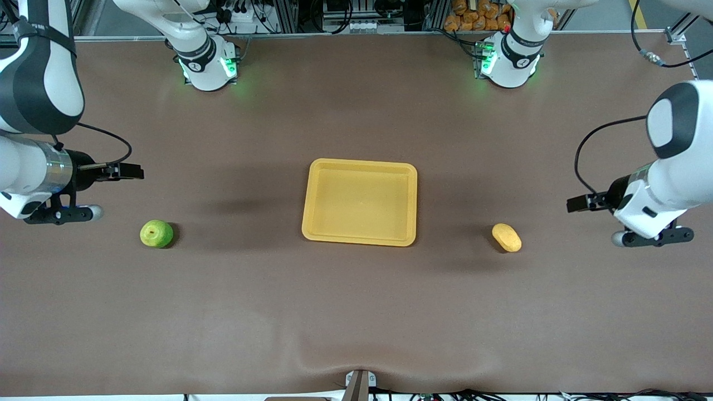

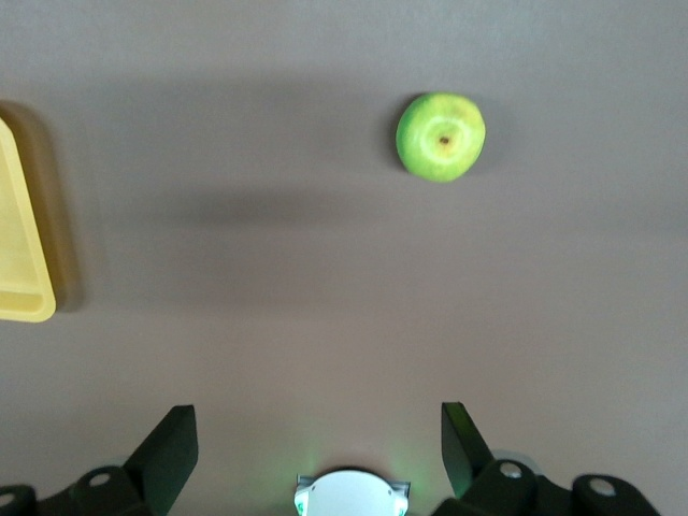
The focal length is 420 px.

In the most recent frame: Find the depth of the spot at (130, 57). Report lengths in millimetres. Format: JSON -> {"estimate_mm": 408}
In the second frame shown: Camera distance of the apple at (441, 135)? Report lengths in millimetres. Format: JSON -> {"estimate_mm": 362}
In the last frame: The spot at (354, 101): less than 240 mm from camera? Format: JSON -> {"estimate": false}
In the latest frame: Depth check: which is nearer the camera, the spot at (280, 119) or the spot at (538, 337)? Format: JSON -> {"estimate": "spot at (280, 119)"}
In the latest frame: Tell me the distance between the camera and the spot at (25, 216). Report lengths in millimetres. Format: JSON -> {"estimate_mm": 457}
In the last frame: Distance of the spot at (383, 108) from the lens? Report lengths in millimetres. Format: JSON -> {"estimate_mm": 419}
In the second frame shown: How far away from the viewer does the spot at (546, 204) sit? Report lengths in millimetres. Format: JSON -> {"estimate_mm": 454}
